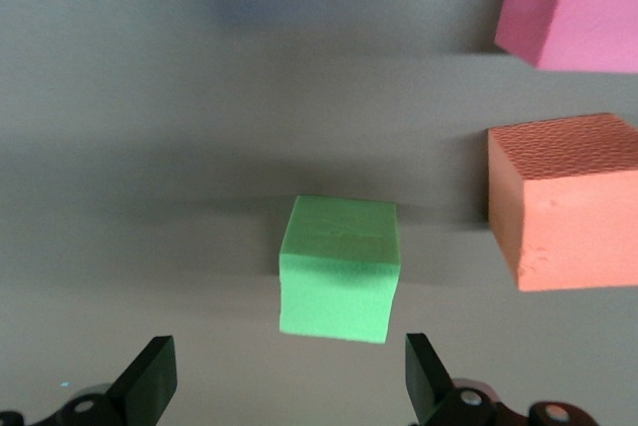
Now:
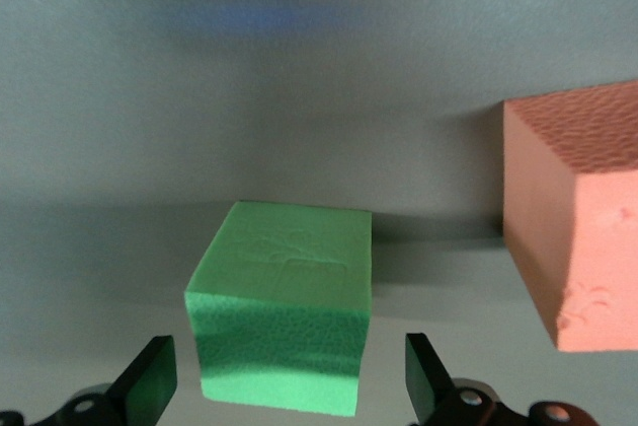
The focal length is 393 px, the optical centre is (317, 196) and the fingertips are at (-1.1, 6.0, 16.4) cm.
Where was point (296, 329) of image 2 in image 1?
[351, 278]
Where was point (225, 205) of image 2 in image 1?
[289, 198]
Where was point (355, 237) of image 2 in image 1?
[386, 220]
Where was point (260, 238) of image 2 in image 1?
[321, 220]
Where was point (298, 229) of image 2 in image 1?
[346, 215]
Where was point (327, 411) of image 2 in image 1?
[366, 339]
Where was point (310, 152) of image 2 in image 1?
[353, 161]
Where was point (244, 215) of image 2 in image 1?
[306, 205]
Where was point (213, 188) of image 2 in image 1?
[281, 186]
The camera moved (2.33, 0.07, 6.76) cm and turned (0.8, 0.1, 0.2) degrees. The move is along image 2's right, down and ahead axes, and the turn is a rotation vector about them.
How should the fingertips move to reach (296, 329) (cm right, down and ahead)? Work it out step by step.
In image 1: (351, 278)
Lens distortion: small
Without the rotation = (351, 278) rotated by (-0.8, -0.1, -0.2) degrees = (351, 284)
Shift in x = 351 − 296 = 55 px
Pixels from centre = 351 − 317 = 34 px
Depth = (focal length × move right − pixels from centre × move ahead) ÷ shift = (393 × 2.33 − 34 × 6.76) ÷ 55 = (915.69 − 229.84) ÷ 55 = 685.85 ÷ 55 = 12.5 cm
Right of the camera = (x − centre x) × depth ÷ focal length = (296 − 317) × 12.5 ÷ 393 = -0.7 cm
Down from the camera = (y − centre y) × depth ÷ focal length = (329 − 196) × 12.5 ÷ 393 = 4.2 cm
From the fingertips = (right, down, depth) − fingertips = (-0.7, 4.2, 12.5) − (-1.1, 6.0, 16.4) = (0.4, -1.8, -3.9) cm
Between the fingers? no
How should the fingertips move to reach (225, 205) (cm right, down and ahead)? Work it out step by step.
In image 1: (289, 198)
Lens distortion: small
Without the rotation = (289, 198) rotated by (-0.8, -0.1, -0.2) degrees = (288, 204)
Shift in x = 288 − 225 = 63 px
Pixels from centre = 288 − 317 = -29 px
Depth = (focal length × move right − pixels from centre × move ahead) ÷ shift = (393 × 2.33 − (-29) × 6.76) ÷ 63 = (915.69 − (-196.04)) ÷ 63 = 1111.73 ÷ 63 = 17.6 cm
Right of the camera = (x − centre x) × depth ÷ focal length = (225 − 317) × 17.6 ÷ 393 = -4.1 cm
Down from the camera = (y − centre y) × depth ÷ focal length = (205 − 196) × 17.6 ÷ 393 = 0.4 cm
From the fingertips = (right, down, depth) − fingertips = (-4.1, 0.4, 17.6) − (-1.1, 6.0, 16.4) = (-3.0, -5.6, 1.2) cm
Between the fingers? no
